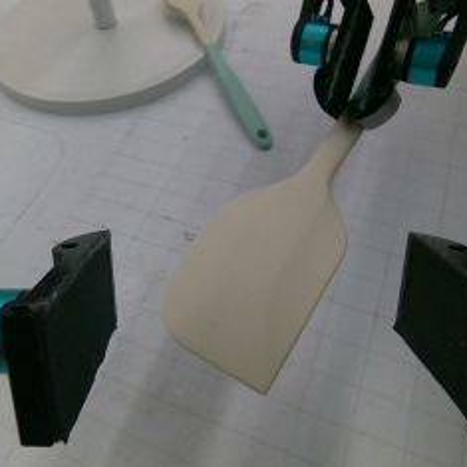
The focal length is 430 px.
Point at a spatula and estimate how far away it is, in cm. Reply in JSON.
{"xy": [263, 257], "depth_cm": 12.6}
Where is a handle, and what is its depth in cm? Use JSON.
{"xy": [241, 104], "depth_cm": 30.5}
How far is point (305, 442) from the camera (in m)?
0.193
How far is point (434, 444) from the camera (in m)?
0.188
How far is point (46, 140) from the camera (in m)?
0.315
